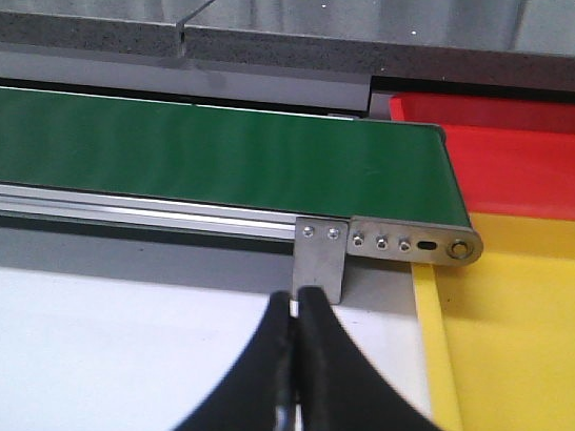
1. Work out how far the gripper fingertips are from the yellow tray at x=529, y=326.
27.7 centimetres
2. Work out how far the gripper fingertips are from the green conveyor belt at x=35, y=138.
34.6 centimetres
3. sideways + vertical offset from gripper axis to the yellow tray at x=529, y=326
right 15.0 centimetres, down 13.3 centimetres
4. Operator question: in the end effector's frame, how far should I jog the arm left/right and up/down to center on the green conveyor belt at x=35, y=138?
left 19.9 centimetres, down 3.2 centimetres
